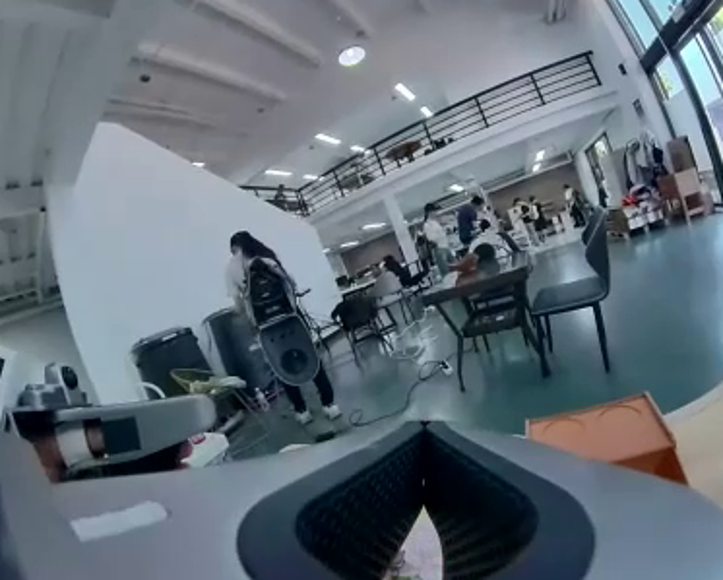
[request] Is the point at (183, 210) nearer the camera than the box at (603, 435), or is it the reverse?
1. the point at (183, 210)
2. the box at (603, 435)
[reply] 2
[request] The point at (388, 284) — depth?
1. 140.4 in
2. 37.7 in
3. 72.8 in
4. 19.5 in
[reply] 1
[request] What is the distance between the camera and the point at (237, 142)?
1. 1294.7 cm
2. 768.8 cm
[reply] 2
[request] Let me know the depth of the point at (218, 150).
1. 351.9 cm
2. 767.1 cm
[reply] 2
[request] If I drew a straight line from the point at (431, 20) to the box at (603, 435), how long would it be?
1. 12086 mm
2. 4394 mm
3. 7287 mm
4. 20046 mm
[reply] 3
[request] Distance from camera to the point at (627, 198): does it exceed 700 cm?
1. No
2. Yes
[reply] 1
